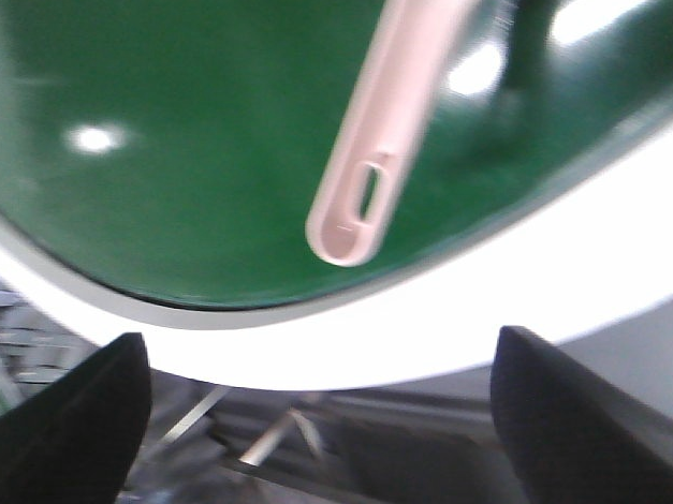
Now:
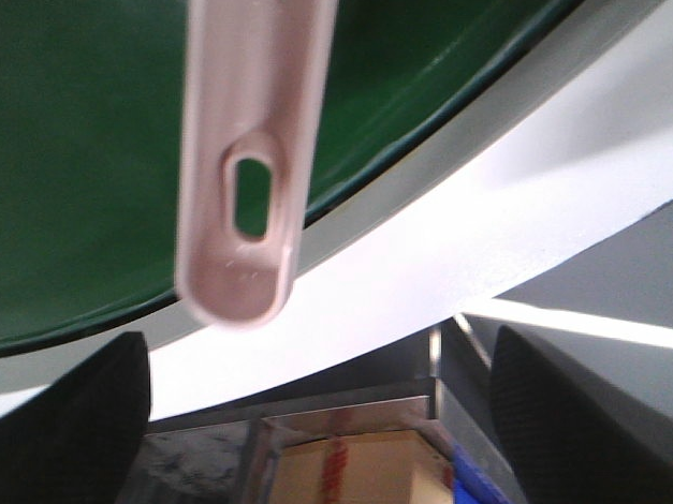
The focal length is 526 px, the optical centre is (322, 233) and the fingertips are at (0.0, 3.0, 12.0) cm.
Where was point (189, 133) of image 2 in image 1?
[348, 140]
